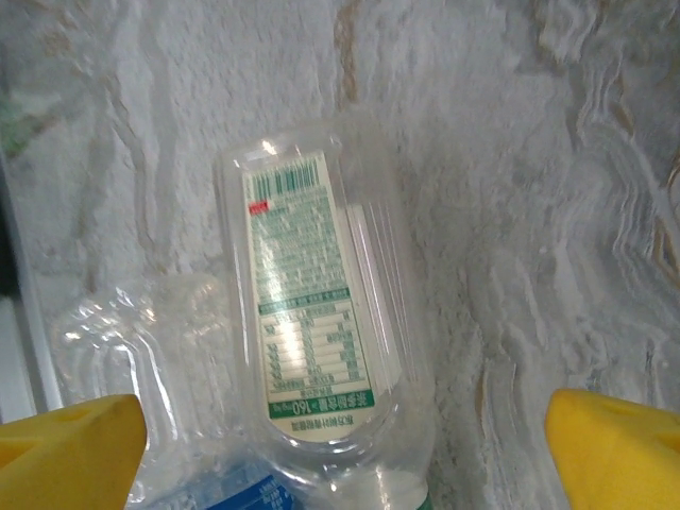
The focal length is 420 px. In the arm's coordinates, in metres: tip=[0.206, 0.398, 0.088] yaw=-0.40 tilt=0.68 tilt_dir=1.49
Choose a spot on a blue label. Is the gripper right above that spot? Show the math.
Blue label: at (266, 494)
Where the gripper would land: (357, 404)
Offset right in the image ≈ -0.037 m
Offset up in the image ≈ -0.032 m
Image right, in the arm's axes = (cos(yaw), sin(yaw)) = (cos(-0.40), sin(-0.40)) = (0.921, -0.389)
Image up, in the arm's axes = (-sin(yaw), cos(yaw)) = (0.389, 0.921)
Move = offset right × image right + offset up × image up = -0.037 × (0.921, -0.389) + (-0.032) × (0.389, 0.921) = (-0.047, -0.015) m
Target = tip + move = (0.206, 0.398) + (-0.047, -0.015) = (0.159, 0.383) m
Distance to move = √((-0.047)² + (-0.015)²) = 0.049 m
Lined up (within 0.02 m)? 0.049 ≥ 0.02, so no
